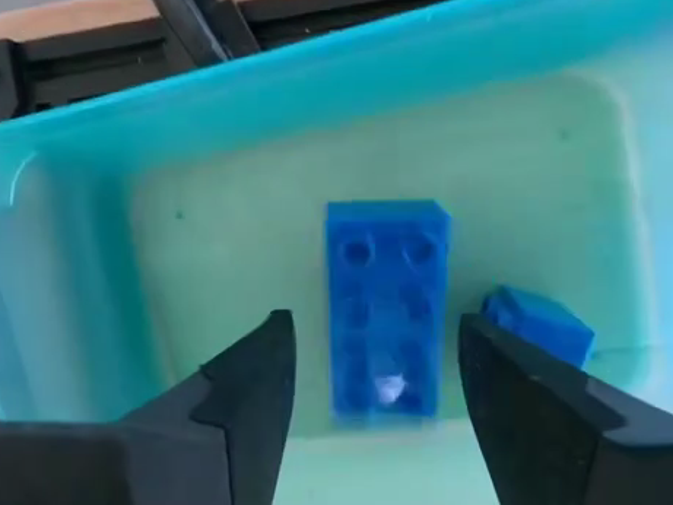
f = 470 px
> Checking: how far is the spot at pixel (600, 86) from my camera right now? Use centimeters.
14.6
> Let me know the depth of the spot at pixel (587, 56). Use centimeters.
14.2
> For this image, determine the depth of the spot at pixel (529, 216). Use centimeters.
15.5
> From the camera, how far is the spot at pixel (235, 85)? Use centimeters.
10.4
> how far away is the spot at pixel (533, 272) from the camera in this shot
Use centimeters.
15.7
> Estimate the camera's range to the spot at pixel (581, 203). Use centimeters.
15.3
